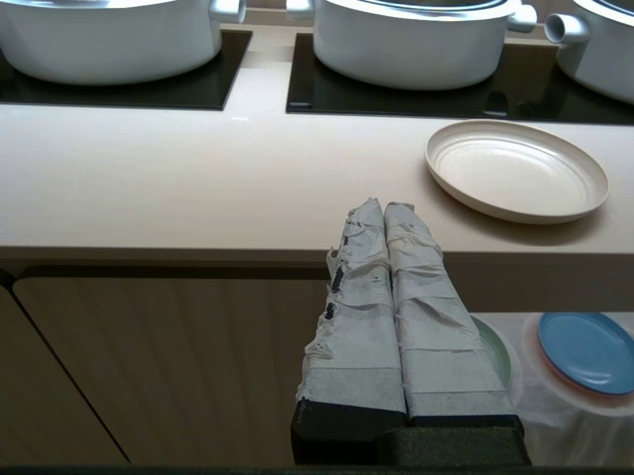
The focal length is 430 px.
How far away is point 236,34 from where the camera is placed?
0.837 m

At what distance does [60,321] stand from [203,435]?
0.291 meters

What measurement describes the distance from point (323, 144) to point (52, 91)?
1.326ft

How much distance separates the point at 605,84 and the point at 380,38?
0.371 m

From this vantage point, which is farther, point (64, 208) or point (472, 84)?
point (472, 84)

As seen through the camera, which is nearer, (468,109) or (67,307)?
(67,307)

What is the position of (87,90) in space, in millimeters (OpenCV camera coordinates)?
(-327, -211, 638)

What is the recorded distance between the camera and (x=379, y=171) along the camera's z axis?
1.600ft

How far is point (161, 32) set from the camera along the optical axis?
24.07 inches

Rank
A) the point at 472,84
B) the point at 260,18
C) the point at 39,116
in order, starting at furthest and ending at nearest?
1. the point at 260,18
2. the point at 472,84
3. the point at 39,116

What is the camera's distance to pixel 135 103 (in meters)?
0.606

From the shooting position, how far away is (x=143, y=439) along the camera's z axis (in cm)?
64.2

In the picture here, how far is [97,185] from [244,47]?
17.20 inches

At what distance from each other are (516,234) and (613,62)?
1.410ft

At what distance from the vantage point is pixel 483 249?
1.285 feet

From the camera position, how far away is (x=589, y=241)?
1.322 ft

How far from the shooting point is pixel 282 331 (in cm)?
45.6

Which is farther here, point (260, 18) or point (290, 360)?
point (260, 18)

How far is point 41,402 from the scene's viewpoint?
56.4 centimetres

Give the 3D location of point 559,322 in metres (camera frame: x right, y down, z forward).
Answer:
(0.484, 0.169, 0.818)

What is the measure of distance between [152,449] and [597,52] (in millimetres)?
925

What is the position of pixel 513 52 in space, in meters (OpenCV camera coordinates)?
(0.378, -0.357, 0.803)

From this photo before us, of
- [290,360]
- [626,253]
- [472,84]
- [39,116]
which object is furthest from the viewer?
[472,84]
